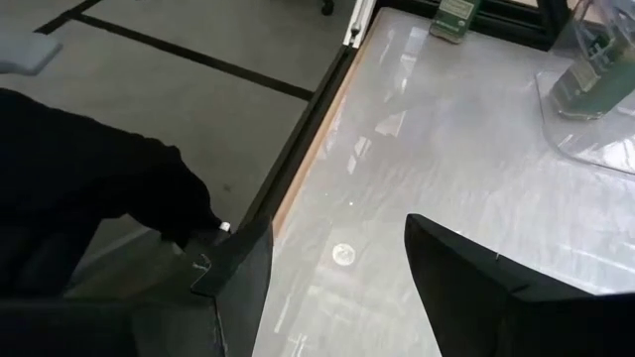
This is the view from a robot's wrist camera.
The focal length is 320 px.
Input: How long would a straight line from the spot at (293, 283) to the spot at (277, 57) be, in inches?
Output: 63.8 in
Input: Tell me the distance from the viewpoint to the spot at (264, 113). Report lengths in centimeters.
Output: 143.4 cm
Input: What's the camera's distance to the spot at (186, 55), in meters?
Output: 1.621 m
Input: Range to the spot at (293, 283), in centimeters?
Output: 22.0 cm
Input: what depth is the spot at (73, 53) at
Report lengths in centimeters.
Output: 156.0 cm
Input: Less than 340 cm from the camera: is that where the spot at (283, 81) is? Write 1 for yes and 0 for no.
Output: 1
